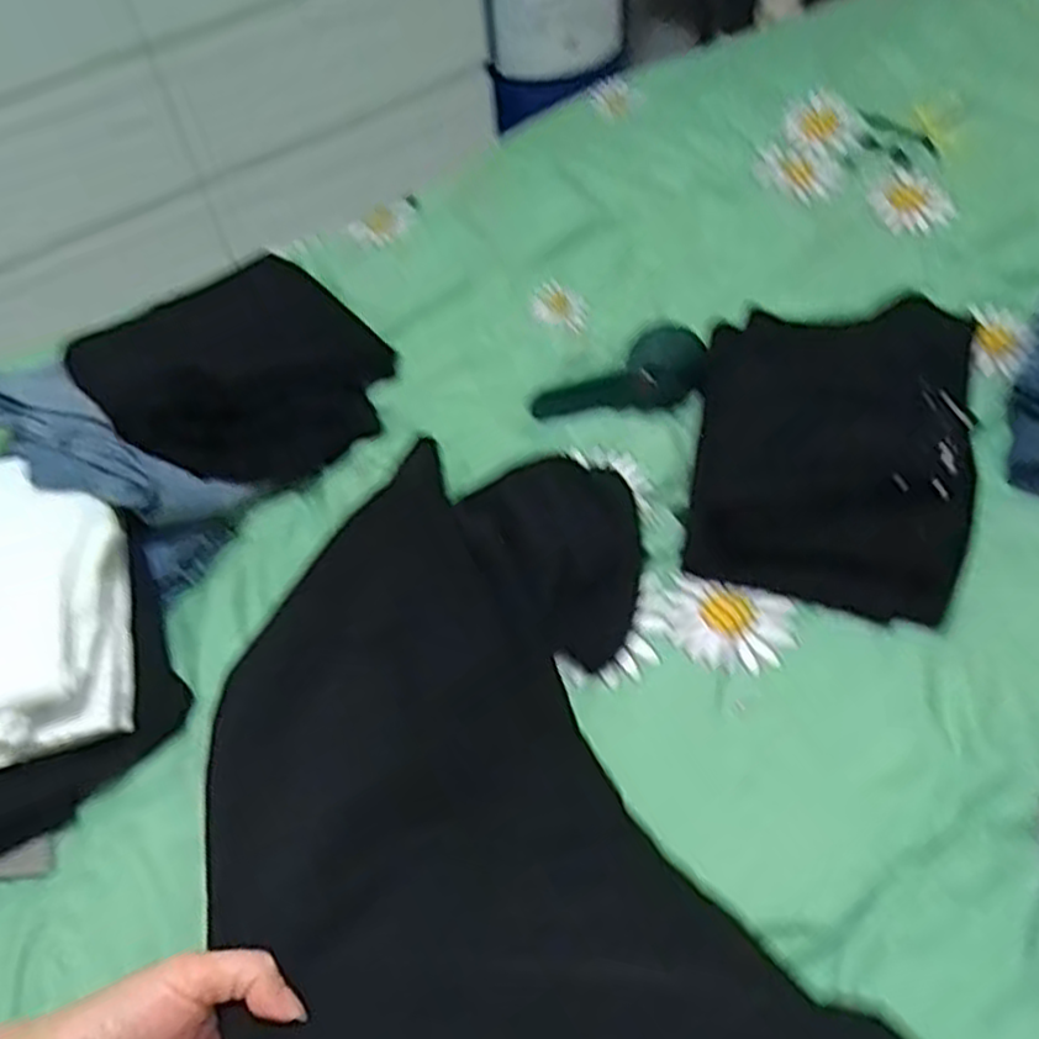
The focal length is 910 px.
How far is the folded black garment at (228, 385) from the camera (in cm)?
80.3
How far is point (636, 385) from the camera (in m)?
0.793
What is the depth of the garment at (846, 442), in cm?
69.6
